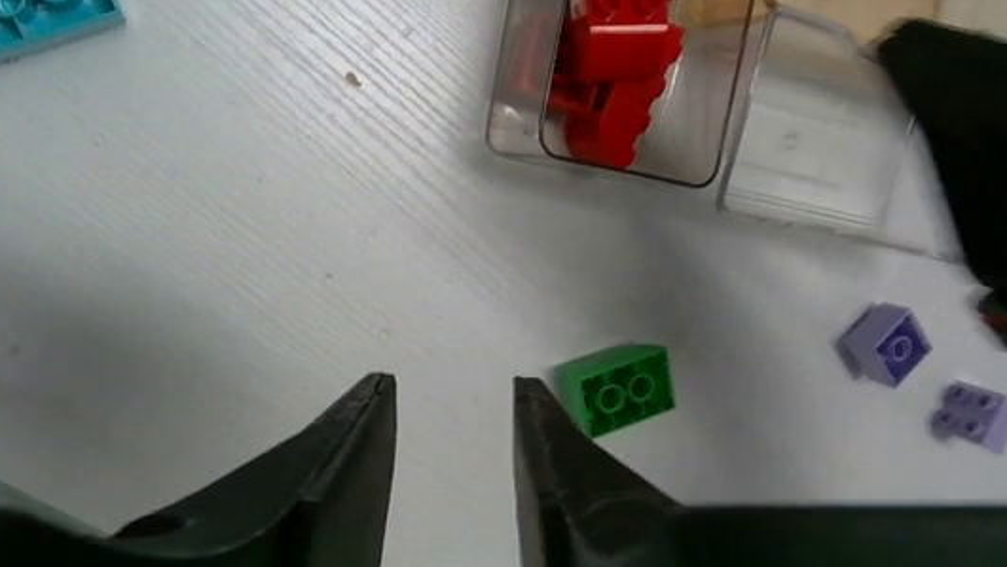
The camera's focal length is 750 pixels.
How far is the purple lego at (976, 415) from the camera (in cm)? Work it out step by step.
True span ~ 2.9 cm
Opposite edges: (970, 438), (985, 389)
Span in pixels = sqrt((985 - 970)**2 + (438 - 389)**2) = 51 px
Depth = focal length * true span / span in pixels = 750 * 2.9 / 51 = 42.6 cm
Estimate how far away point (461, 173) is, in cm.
32.0
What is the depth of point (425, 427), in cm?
33.7
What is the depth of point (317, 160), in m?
0.30
